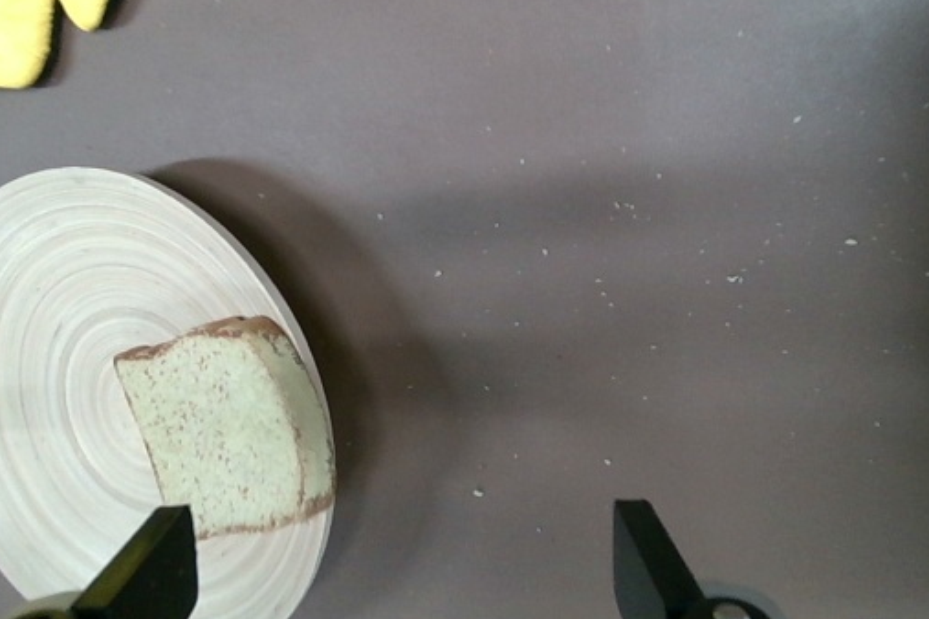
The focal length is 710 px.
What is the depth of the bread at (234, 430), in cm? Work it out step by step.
True size ≈ 11.7 cm
Edges: (197, 329), (271, 528)
Size in pixels = √((271 - 197)² + (528 - 329)²) = 212 px
Depth = focal length · true size / size in pixels = 710 · 11.7 / 212 = 39.2 cm
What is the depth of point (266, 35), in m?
0.38
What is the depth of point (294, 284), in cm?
40.5
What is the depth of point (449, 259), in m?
0.36
